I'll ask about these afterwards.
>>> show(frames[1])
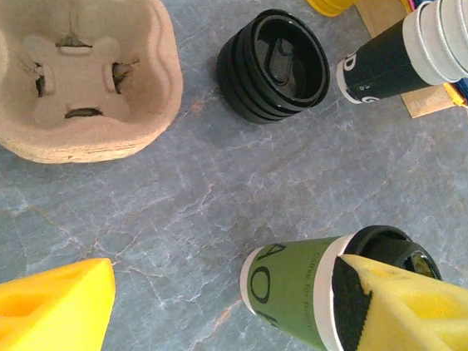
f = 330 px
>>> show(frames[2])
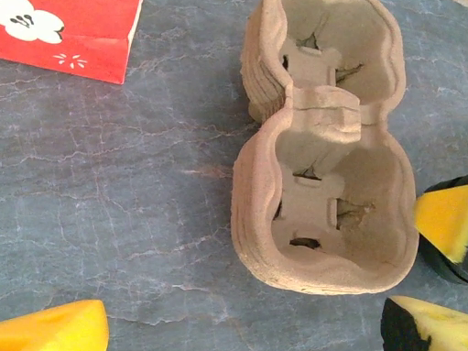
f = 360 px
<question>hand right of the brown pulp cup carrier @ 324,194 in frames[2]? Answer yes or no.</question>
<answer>No</answer>
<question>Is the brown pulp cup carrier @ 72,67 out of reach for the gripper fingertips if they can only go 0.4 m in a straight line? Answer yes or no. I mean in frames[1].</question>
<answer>No</answer>
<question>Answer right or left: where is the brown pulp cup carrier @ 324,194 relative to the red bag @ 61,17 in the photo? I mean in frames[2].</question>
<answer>right</answer>
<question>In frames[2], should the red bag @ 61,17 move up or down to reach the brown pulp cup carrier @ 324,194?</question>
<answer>down</answer>
